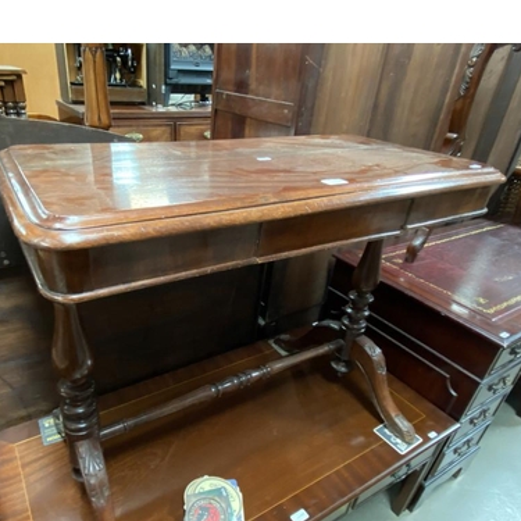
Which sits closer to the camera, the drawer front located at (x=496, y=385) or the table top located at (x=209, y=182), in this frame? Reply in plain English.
Of the drawer front located at (x=496, y=385) and the table top located at (x=209, y=182), the shallower in depth is the table top.
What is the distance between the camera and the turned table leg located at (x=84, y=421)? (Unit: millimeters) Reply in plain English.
From the viewpoint of this photo, the turned table leg located at (x=84, y=421) is 1112 millimeters away.
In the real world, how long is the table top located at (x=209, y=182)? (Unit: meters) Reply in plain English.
The physical length of the table top located at (x=209, y=182) comes to roughly 0.899 meters.
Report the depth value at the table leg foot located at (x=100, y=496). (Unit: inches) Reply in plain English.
Looking through the camera, the table leg foot located at (x=100, y=496) is about 43.8 inches away.
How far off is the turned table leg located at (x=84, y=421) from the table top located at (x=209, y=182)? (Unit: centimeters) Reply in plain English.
Straight-line distance, the table top located at (x=209, y=182) to the turned table leg located at (x=84, y=421): 58.7 centimeters.
